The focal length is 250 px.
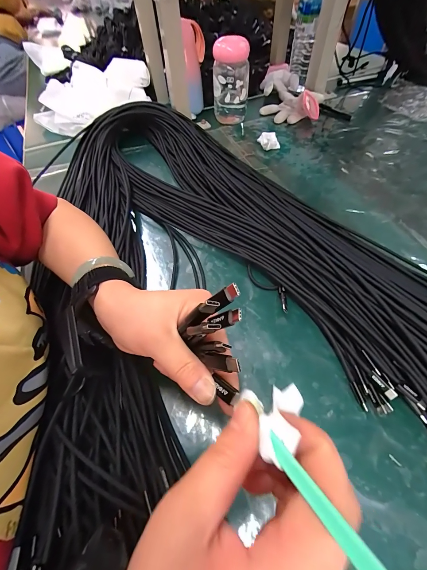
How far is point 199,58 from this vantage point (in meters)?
0.54

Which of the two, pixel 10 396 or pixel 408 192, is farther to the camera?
pixel 408 192

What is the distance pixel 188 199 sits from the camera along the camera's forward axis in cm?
40.0

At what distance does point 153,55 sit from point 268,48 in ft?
1.23

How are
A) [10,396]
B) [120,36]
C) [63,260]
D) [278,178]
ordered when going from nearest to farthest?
[10,396], [63,260], [278,178], [120,36]

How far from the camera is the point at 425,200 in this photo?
15.86 inches

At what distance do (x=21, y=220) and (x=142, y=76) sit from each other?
0.53 metres

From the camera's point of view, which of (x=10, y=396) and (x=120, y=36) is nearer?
(x=10, y=396)

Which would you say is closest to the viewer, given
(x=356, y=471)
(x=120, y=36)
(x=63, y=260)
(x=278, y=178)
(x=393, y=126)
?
(x=356, y=471)

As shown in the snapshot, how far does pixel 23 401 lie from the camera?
0.634 ft

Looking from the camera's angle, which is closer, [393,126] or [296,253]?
[296,253]

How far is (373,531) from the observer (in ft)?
0.62

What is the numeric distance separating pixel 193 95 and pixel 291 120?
8.68 inches

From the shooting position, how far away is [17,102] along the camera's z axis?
4.020ft

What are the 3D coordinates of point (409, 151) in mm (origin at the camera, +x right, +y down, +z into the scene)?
(381, -259, 489)

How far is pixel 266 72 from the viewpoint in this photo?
25.87 inches

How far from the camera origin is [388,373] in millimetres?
238

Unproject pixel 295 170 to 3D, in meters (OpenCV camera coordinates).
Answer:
(0.151, -0.210, 0.462)

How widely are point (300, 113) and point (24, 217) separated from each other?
57.8 cm

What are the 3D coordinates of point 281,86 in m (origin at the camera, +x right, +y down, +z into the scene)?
(0.167, -0.487, 0.618)

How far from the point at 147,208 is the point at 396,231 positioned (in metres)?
0.38

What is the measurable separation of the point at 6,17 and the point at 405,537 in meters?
1.99

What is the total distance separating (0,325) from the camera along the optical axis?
0.638ft
